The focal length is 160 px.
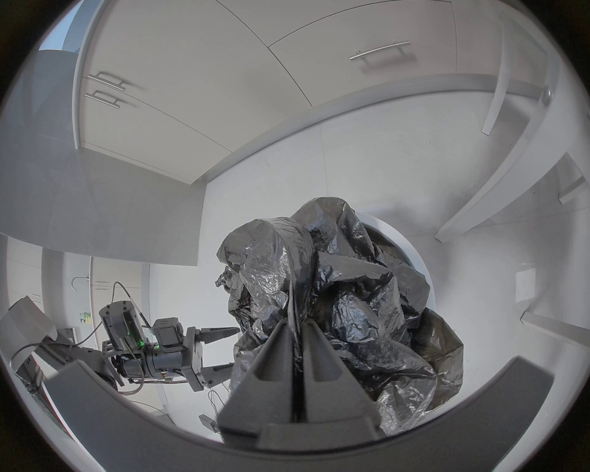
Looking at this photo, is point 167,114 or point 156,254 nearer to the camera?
point 167,114

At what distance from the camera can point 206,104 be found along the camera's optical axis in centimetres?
34.7

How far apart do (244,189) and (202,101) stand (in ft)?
1.312

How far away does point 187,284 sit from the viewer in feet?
2.788

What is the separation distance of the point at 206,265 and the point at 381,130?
3.060 ft

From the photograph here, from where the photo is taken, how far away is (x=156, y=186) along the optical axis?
0.614m

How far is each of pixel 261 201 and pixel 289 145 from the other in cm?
24.8

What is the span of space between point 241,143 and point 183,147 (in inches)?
9.70

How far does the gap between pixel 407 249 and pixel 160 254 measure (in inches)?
35.67

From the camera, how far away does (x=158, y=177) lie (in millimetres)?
619

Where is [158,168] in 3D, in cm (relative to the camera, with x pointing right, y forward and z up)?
(-65.6, 58.9, 33.2)

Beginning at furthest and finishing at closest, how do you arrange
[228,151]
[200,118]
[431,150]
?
[228,151] > [200,118] > [431,150]

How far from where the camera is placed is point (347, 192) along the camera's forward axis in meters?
0.423

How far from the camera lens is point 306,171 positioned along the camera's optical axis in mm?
512

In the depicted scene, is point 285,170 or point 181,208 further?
point 181,208

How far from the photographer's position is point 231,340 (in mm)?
590

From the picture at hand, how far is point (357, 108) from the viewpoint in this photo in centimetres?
43.2

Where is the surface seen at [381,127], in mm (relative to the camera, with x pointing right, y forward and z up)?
(261, 386, 328)

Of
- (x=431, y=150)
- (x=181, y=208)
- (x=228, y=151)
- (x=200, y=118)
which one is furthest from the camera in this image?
(x=181, y=208)

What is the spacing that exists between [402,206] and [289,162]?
1.343 feet

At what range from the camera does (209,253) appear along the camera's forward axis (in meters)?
0.758

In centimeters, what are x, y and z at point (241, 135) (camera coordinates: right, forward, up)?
(-18.7, 49.0, 35.9)

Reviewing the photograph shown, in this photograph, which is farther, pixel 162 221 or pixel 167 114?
pixel 162 221
